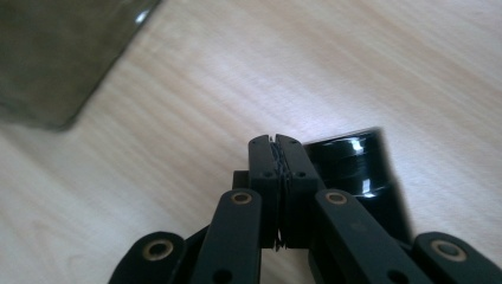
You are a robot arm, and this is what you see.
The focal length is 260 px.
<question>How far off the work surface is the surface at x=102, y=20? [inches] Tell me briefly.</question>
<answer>It's 0.0 inches up.</answer>
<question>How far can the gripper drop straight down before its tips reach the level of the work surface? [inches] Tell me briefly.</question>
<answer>I'd estimate 1.1 inches.</answer>
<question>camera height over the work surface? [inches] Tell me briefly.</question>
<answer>It's 5.5 inches up.</answer>
